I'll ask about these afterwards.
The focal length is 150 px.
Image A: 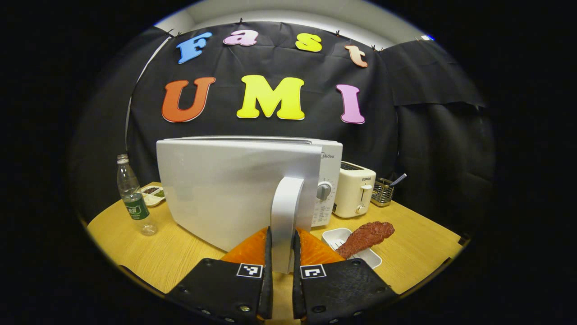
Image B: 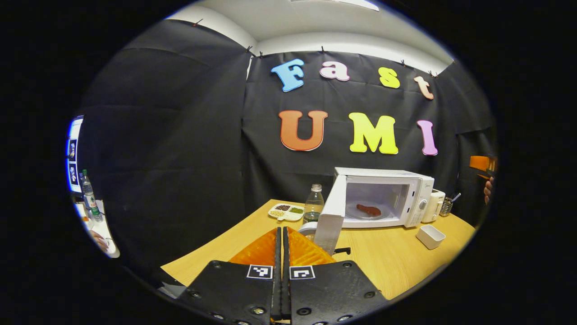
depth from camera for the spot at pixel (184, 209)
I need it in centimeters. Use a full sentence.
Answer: Relative to the camera, the spot at pixel (184, 209) sits at a depth of 55.8 cm.
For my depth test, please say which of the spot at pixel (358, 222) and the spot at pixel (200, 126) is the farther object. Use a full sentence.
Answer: Between the spot at pixel (200, 126) and the spot at pixel (358, 222), the one that lies farther from the camera is the spot at pixel (200, 126).
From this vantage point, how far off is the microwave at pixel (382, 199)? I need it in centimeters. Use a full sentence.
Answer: Measured from the camera, the microwave at pixel (382, 199) is 56.4 cm away.
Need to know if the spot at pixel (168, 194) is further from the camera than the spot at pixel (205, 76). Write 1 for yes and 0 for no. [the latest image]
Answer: 0
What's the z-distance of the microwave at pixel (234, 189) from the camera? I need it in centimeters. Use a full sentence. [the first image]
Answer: The camera depth at the microwave at pixel (234, 189) is 14.2 cm.
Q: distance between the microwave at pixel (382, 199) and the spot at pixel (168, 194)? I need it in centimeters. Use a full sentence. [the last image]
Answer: The microwave at pixel (382, 199) and the spot at pixel (168, 194) are 101.8 cm apart.
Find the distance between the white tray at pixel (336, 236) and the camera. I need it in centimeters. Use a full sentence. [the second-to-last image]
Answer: Looking through the camera, the white tray at pixel (336, 236) is about 26.4 cm away.
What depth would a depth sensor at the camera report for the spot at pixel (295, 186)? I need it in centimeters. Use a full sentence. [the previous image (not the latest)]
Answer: From the lens, the spot at pixel (295, 186) is about 11.5 cm away.
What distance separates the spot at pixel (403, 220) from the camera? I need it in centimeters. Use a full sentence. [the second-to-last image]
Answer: The camera sees the spot at pixel (403, 220) at a depth of 31.1 cm.
